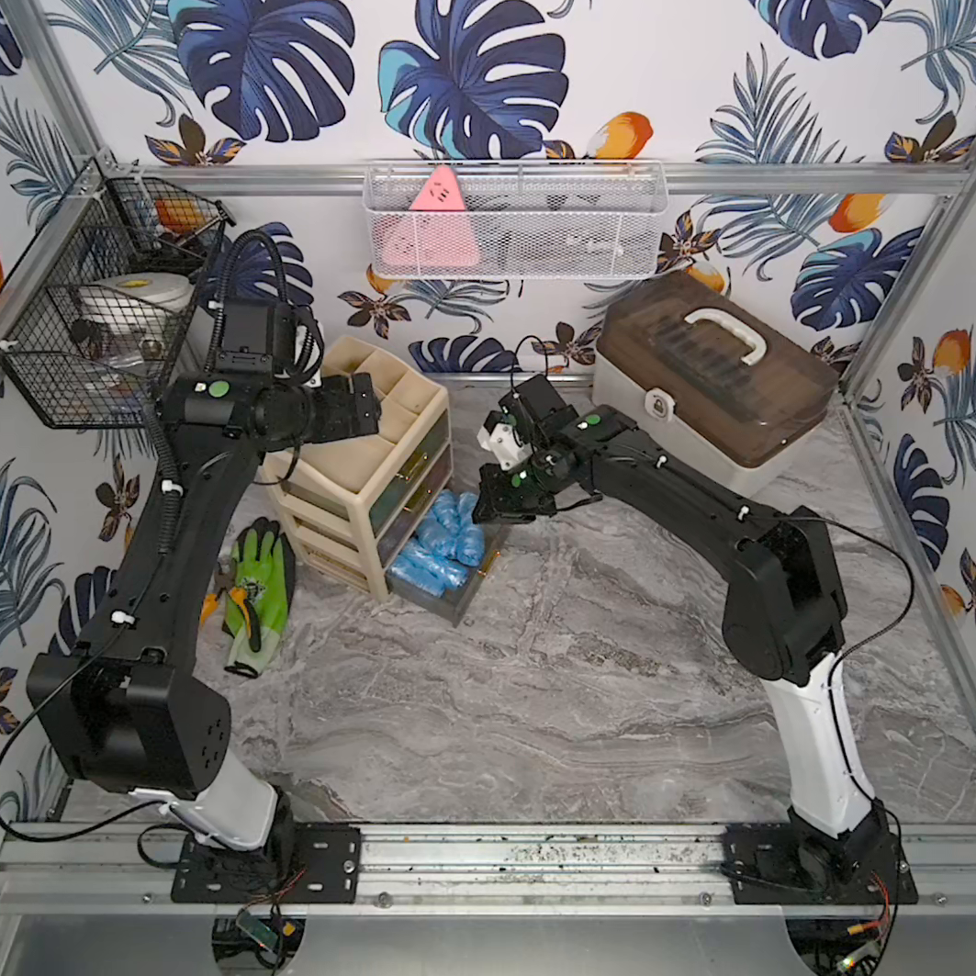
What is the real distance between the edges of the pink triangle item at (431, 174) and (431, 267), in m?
0.12
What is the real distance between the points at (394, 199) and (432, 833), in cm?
80.8
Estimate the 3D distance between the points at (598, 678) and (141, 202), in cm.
90.3
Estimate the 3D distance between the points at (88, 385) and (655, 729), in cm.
81.4
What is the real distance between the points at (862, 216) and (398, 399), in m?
0.75
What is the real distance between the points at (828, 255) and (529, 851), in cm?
96.3
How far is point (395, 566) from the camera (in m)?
0.94
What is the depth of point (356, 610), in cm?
95.9
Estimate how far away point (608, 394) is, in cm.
114.1
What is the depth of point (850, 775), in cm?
62.8
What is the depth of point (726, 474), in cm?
96.8
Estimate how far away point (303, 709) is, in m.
0.88
